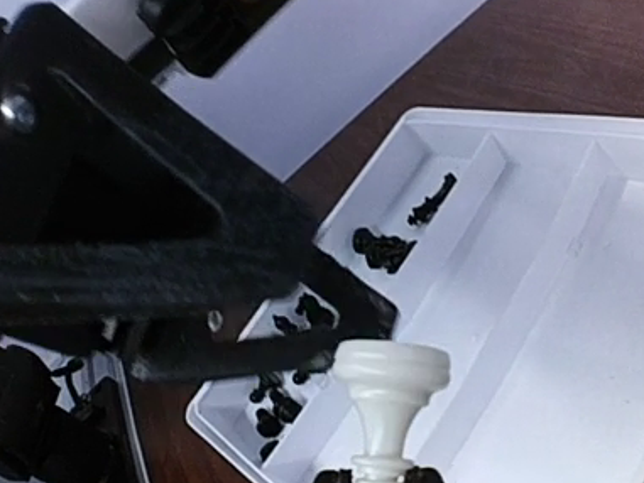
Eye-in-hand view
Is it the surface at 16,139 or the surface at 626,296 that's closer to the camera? The surface at 16,139.
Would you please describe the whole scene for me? A black gripper reaches in from the left, with a white chess piece near its tip. Below it is a white tray with divided compartments, some of which hold small black pieces. The tray rests on a dark brown surface, and another container with dark items is partly visible at the lower left.
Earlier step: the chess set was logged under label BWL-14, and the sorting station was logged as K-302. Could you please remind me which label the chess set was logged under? The chess set was logged under label BWL-14.
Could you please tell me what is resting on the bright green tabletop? The tabletop is actually dark brown rather than bright green, and a divided tray is resting on it.
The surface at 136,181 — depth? 10.8 centimeters.
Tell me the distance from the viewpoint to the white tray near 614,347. 26.1 centimeters.
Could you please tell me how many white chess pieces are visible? There is one white chess piece visible.
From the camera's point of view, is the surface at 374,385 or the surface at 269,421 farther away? The surface at 269,421.
